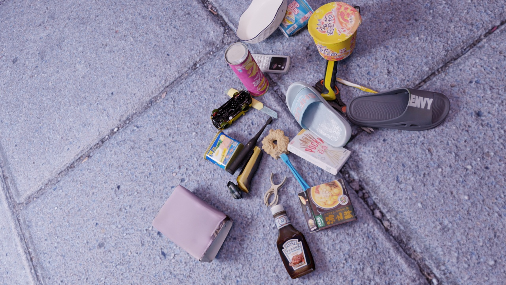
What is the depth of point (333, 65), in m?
1.08
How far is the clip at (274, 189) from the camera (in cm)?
104.1
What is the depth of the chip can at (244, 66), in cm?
107.4
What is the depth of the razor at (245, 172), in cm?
107.1
